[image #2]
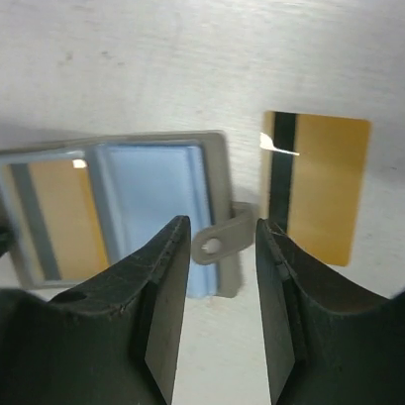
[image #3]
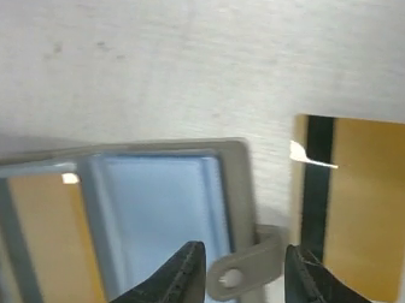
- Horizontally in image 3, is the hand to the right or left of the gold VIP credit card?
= left
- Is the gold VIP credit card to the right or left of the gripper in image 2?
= right
